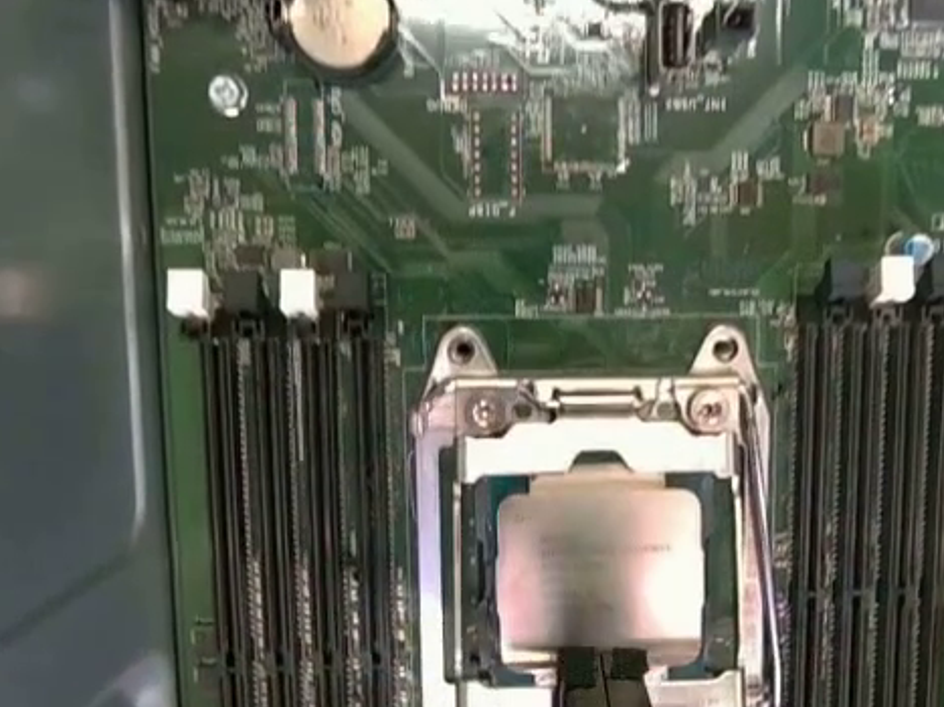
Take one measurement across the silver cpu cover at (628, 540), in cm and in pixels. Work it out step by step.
Real size ≈ 7.6 cm
Edges: (418, 542), (769, 540)
Size in pixels = sqrt((769 - 418)^2 + (542 - 540)^2) = 351 px
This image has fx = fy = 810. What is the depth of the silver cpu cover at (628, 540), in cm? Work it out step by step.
Distance = focal length * real size / size in pixels = 810 * 7.6 / 351 = 17.5 cm
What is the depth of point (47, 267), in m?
0.131
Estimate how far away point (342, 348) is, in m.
0.165
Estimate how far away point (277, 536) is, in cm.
16.9
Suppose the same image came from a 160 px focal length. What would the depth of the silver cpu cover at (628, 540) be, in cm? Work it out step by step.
Distance = focal length * real size / size in pixels = 160 * 7.6 / 351 = 3.5 cm
